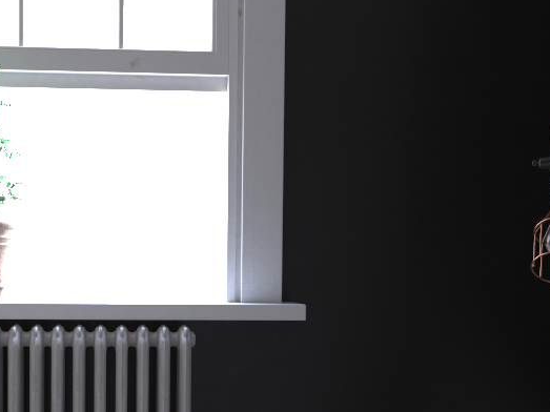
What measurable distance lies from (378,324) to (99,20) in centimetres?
183

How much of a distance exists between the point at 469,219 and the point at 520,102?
580mm

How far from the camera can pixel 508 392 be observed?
4.37m

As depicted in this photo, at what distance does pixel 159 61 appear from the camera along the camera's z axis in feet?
13.4

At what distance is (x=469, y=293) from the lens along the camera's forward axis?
4.37 meters

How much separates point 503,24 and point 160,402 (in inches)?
91.2

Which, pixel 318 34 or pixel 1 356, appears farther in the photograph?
pixel 318 34

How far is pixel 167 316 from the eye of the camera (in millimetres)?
3826

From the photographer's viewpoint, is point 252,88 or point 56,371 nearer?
point 56,371

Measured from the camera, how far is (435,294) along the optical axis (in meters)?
4.34

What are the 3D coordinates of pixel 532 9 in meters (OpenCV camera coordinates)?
(1.16, -0.88, 4.49)

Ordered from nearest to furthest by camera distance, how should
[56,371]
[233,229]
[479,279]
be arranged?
[56,371] → [233,229] → [479,279]

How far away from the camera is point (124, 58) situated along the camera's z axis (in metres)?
4.04

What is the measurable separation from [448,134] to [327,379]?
1.25 metres

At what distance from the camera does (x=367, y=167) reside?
4.32m

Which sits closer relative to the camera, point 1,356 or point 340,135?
point 1,356

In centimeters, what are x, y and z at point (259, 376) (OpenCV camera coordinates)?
(-7, 77, 417)

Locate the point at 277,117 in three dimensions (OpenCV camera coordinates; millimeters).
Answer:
(5, -382, 4115)

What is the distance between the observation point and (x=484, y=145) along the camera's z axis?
442 centimetres

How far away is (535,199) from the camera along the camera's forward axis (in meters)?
4.45

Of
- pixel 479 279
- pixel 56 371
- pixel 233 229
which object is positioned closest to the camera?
pixel 56 371

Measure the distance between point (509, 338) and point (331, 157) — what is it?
1.18 metres

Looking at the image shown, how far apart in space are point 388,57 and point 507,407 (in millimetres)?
1694
